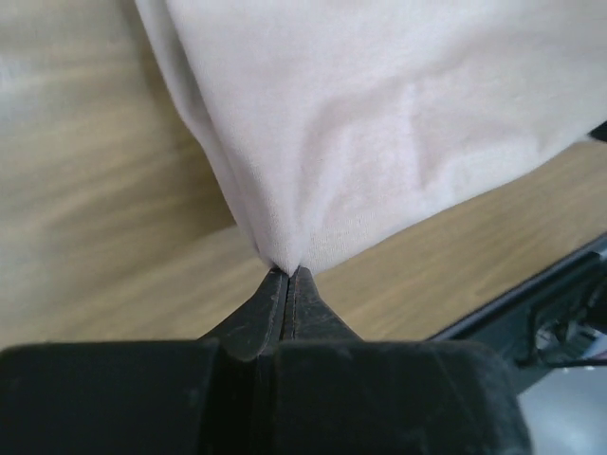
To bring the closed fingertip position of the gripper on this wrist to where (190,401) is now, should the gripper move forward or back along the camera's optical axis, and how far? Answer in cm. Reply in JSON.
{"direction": "back", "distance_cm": 11.6}

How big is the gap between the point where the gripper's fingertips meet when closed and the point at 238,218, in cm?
4.3

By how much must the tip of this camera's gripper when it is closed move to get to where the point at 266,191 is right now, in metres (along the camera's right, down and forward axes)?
(-0.011, -0.034, 0.009)

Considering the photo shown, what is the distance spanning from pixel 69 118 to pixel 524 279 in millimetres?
354

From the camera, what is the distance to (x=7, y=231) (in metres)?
0.14

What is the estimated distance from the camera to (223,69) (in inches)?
6.02

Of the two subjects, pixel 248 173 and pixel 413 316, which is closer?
pixel 248 173

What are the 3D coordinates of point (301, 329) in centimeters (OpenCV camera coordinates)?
(-0.1, 2.2, 8.3)

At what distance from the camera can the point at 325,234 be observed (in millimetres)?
168

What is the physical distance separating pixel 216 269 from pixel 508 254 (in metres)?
0.24

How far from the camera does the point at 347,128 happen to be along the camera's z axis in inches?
7.27

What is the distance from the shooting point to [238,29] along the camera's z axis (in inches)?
5.96

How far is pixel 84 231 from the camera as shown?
0.518 feet

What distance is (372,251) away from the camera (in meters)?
0.24

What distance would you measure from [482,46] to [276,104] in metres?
0.13

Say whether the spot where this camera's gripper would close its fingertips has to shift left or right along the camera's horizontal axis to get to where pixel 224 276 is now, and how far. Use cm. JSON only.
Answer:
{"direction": "left", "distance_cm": 3.7}

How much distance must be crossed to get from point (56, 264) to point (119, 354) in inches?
6.04

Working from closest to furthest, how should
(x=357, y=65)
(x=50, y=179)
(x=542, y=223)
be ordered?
(x=50, y=179) < (x=357, y=65) < (x=542, y=223)

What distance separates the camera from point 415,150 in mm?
201

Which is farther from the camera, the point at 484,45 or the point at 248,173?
the point at 484,45

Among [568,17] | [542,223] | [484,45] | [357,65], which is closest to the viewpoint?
[357,65]

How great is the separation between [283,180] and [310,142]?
26 millimetres

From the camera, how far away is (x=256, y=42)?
15.7cm

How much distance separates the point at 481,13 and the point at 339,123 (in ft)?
0.35

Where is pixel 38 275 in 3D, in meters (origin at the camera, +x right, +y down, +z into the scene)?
(-0.113, 0.018, 0.155)

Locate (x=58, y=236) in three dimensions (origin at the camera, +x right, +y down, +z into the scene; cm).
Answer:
(-10.4, 0.2, 15.4)

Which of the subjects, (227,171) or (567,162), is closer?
(227,171)
